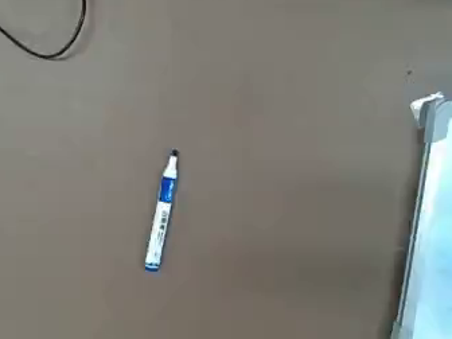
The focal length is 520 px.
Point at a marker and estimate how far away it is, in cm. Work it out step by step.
Location: (163, 210)
Endpoints: (151, 270), (174, 151)
Span in pixels = √((174 - 151)² + (270 - 151)²) = 121 px
True span ≈ 13.4 cm
Distance from the camera = focal length · true span / span in pixels = 520 · 13.4 / 121 = 57.6 cm
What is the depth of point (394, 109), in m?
0.562
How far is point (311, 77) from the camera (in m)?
0.561
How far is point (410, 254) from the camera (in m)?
0.574
